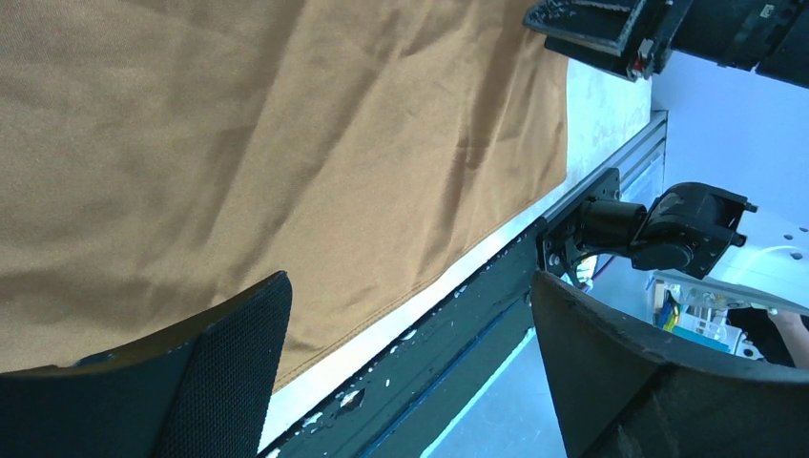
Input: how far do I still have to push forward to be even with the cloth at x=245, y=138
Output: Approximately 3.4 in.
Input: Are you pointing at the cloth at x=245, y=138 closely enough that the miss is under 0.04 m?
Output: No.
